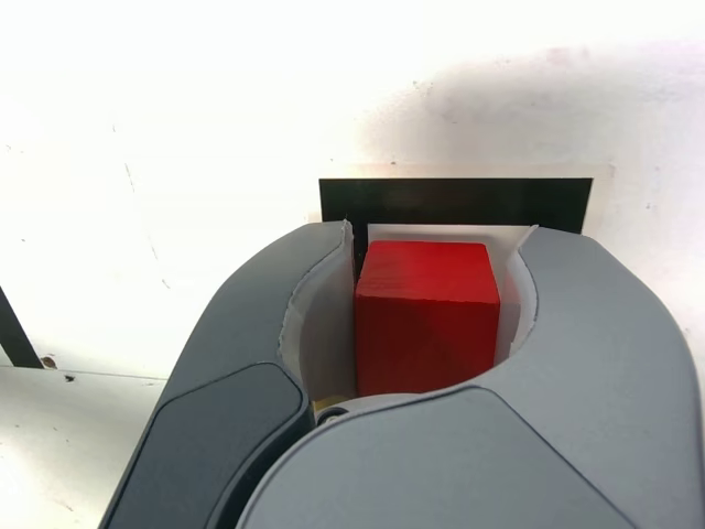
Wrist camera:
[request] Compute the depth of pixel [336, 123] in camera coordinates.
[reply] 15.3 cm or so.
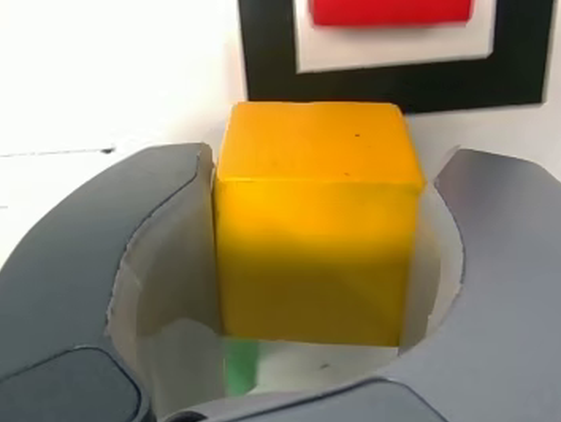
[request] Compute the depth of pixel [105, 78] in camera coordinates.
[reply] 20.8 cm or so.
